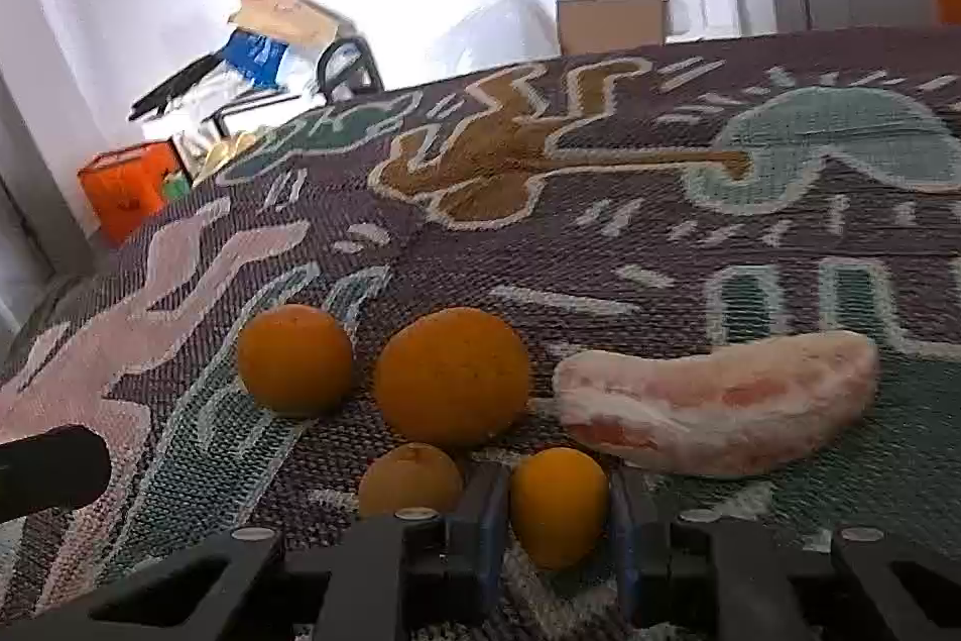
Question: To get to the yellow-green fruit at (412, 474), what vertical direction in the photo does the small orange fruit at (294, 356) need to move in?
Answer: down

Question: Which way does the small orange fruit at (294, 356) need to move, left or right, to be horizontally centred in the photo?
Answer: right

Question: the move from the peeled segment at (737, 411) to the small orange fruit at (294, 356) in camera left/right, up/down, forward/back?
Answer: left: 123 millimeters, up: 8 millimeters, forward: 50 millimeters

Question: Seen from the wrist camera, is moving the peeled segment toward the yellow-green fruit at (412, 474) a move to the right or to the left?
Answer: left

